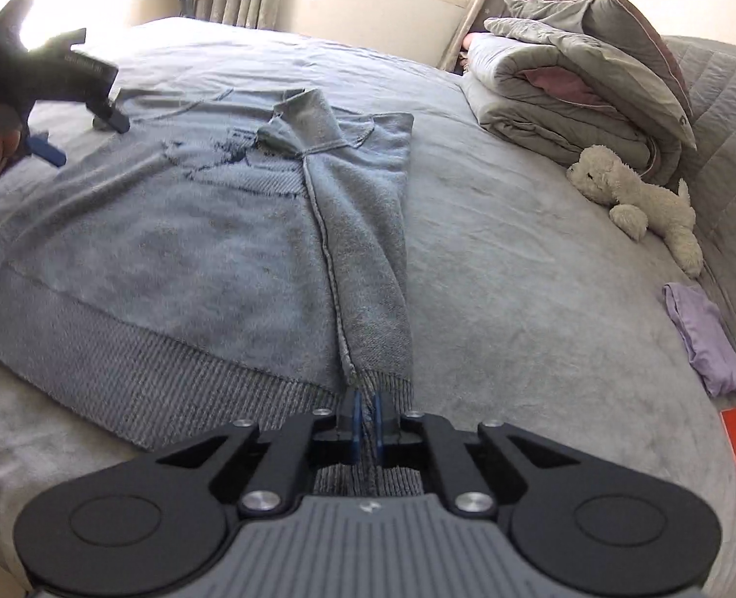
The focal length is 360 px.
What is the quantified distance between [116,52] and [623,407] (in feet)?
4.49

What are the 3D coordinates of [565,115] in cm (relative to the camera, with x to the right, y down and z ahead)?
(43.4, -40.7, 63.7)

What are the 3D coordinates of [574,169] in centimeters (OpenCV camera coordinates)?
(40.2, -25.5, 59.3)

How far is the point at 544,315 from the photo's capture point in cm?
28.5

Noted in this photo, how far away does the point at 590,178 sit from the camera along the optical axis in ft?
1.83

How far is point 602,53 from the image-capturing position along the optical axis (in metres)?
0.43

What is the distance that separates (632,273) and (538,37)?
24.30 inches

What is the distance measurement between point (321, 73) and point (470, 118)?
0.36m

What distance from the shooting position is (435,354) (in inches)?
8.74

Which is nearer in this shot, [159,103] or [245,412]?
[245,412]

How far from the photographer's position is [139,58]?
646 millimetres

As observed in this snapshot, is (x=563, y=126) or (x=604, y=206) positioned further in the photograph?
(x=563, y=126)

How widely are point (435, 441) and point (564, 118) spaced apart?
81.8 centimetres

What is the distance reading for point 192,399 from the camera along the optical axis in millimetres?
156

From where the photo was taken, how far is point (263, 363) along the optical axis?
0.18m

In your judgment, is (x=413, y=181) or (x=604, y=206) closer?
(x=413, y=181)

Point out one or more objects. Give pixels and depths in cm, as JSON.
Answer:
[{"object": "ribbed hem", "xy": [170, 371], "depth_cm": 16.2}]

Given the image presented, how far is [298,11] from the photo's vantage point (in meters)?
1.96
